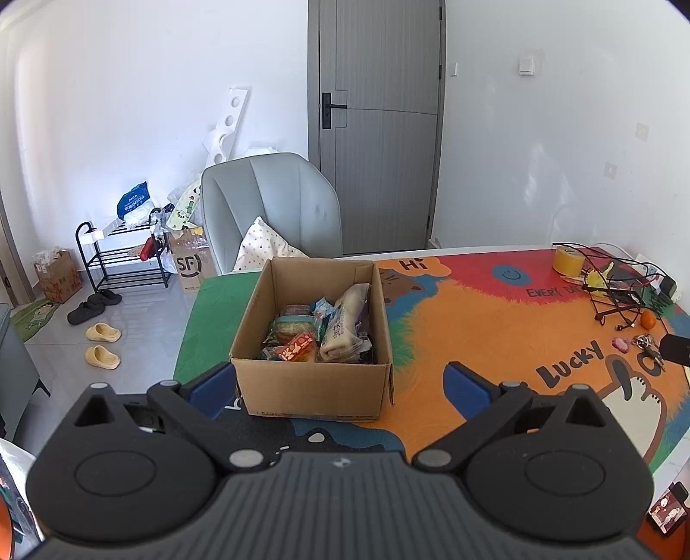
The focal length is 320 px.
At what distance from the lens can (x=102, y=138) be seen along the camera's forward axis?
147.1 cm

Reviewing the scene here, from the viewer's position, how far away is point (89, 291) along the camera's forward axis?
182.3 cm

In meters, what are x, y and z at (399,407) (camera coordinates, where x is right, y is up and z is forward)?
(0.070, -0.140, 0.358)

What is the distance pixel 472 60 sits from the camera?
4.382ft

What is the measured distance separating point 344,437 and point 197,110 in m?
1.934

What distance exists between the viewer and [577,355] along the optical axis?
410 millimetres

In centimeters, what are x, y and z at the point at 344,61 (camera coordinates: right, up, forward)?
(2.3, 134.8, 156.1)

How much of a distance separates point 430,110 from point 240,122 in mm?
1198

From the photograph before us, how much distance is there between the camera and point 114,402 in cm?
7.1

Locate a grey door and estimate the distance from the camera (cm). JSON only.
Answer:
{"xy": [380, 129], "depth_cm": 182.9}

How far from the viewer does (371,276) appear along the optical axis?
1.488 ft

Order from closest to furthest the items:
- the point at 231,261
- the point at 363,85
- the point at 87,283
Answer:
1. the point at 231,261
2. the point at 363,85
3. the point at 87,283

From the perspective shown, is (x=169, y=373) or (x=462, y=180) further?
(x=462, y=180)

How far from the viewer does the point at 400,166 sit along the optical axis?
78.13 inches

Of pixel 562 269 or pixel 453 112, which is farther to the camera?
pixel 453 112

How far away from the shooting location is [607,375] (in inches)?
14.33

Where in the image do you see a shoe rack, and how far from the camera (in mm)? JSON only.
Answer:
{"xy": [120, 258], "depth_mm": 1878}

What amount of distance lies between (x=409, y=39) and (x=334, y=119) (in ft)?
2.437

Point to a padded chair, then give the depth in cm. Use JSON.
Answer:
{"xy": [271, 206], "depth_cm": 99.7}

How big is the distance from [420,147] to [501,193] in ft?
2.483
